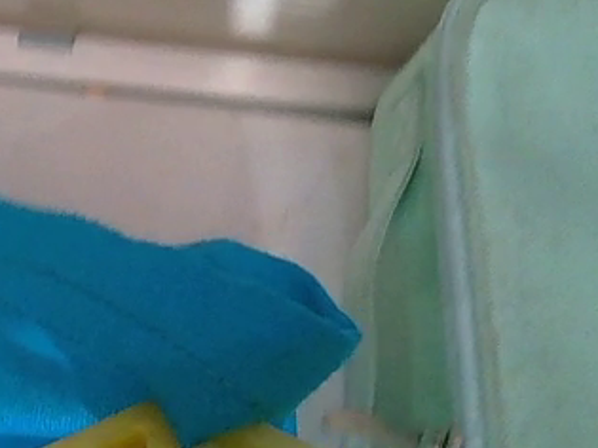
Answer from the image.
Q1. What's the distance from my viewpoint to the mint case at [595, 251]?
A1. 0.221 m.

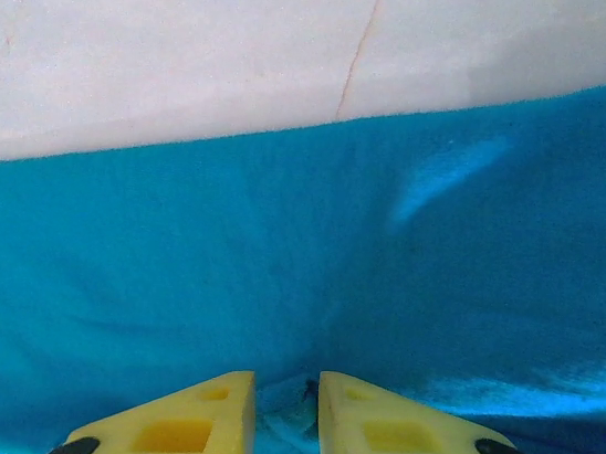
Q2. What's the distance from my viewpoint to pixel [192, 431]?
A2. 0.071 m.

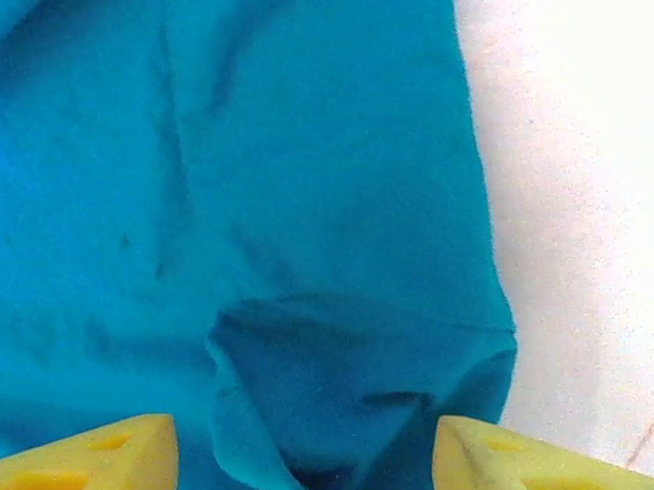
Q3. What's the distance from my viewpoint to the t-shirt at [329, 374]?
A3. 0.147 m.

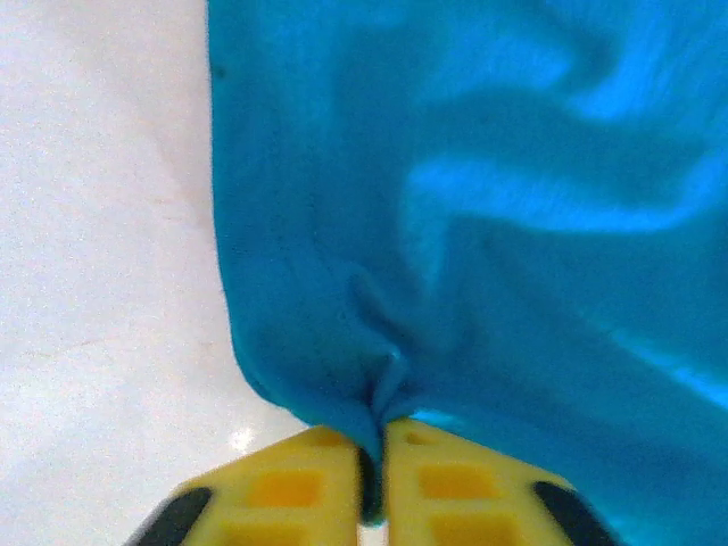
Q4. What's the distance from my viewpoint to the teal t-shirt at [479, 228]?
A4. 0.097 m.

